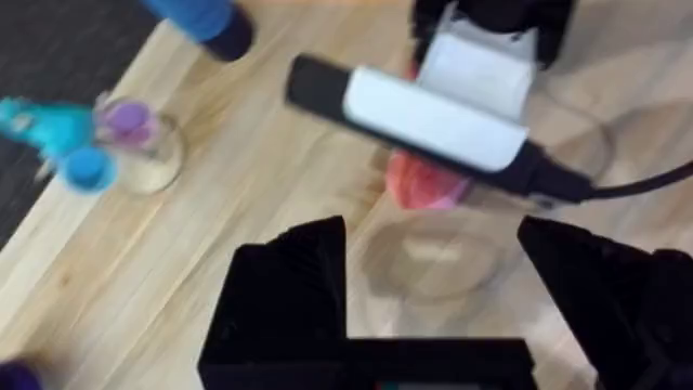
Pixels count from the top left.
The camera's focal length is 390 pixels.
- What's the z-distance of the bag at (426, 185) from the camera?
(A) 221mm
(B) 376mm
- B
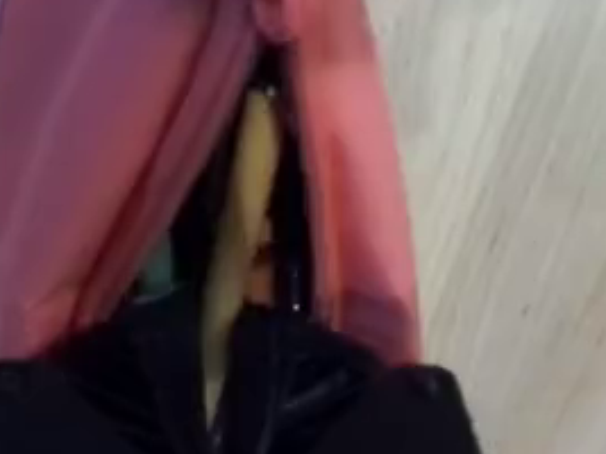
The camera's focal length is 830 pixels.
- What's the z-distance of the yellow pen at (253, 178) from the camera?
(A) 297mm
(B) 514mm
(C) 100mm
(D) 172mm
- D
